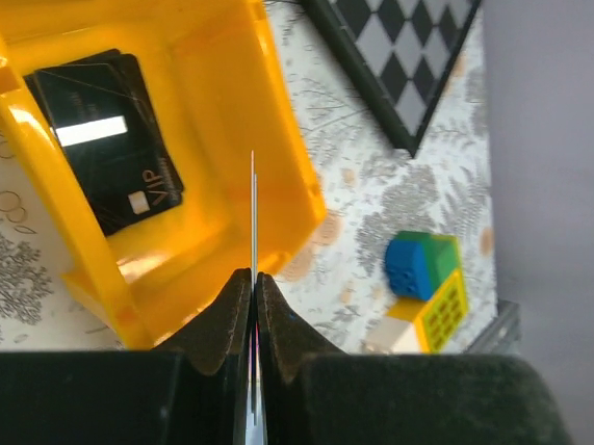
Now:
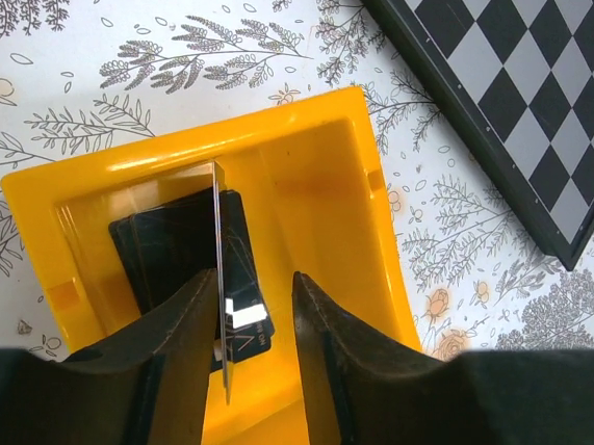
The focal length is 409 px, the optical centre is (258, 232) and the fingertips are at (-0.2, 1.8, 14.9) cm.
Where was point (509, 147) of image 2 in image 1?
[360, 46]
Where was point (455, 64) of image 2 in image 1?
out of view
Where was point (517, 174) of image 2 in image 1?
[368, 71]
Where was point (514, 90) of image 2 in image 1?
out of view
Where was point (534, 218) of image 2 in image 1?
[383, 113]
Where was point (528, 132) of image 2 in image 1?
[375, 35]
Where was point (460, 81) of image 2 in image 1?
out of view
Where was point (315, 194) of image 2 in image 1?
[208, 43]
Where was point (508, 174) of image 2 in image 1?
[361, 69]
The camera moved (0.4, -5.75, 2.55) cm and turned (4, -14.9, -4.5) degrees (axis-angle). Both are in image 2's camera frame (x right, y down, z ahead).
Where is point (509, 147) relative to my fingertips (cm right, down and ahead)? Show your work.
Match in image 1: (360, 46)
Lens distortion: small
Without the rotation = (360, 46) rotated by (-4, 14.9, 4.5) degrees = (494, 75)
Shift in y = 75 - 147 = -72 px
Pixels from centre = 75 - 232 = -157 px
Depth = (focal length × move down - pixels from centre × move ahead) / shift = (409 × (-5.75) - (-157) × 2.55) / (-72) = (-2351.75 - (-400.35)) / (-72) = -1951.4 / (-72) = 27.1 cm
Right of the camera ≈ 16.8 cm
Down from the camera ≈ -5.7 cm
From the fingertips = (right, down, depth) - fingertips = (16.8, -5.7, 27.1) - (-0.2, 1.8, 14.9) = (17.0, -7.5, 12.2) cm
Between the fingers? no
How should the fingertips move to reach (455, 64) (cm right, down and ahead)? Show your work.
Match in image 1: out of view, so can't triangulate
Depth ≈ 24.3 cm
Right of the camera ≈ 11.8 cm
Down from the camera ≈ -10.1 cm
From the fingertips = (right, down, depth) - fingertips = (11.8, -10.1, 24.3) - (-0.2, 1.8, 14.9) = (12.0, -11.9, 9.4) cm
Between the fingers? no
